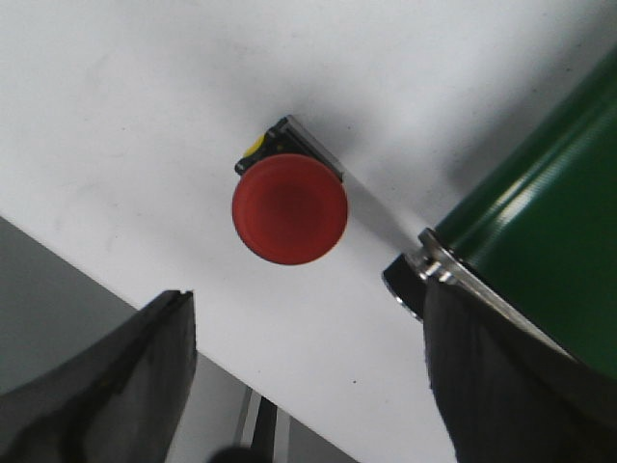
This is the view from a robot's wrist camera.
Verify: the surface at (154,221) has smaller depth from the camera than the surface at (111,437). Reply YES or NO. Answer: NO
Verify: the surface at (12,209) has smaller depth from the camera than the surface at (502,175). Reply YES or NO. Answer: NO
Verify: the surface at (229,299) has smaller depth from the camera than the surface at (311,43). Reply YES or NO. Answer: NO
